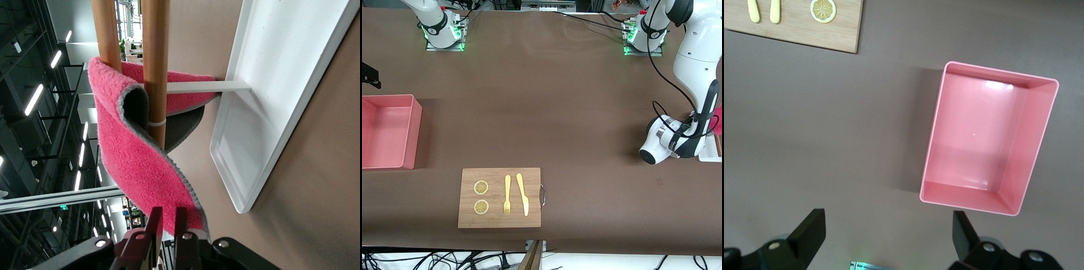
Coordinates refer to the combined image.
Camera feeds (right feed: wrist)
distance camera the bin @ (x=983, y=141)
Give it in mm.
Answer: Approximately 576 millimetres.
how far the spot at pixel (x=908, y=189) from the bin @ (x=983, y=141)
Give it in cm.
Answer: Approximately 24.3 centimetres.
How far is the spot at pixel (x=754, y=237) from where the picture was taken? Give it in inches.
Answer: Approximately 26.0 inches.
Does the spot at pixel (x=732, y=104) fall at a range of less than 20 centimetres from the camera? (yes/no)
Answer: No.
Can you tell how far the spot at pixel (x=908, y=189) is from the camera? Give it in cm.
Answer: Approximately 61.4 centimetres.
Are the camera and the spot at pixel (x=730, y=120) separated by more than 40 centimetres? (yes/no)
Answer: Yes.
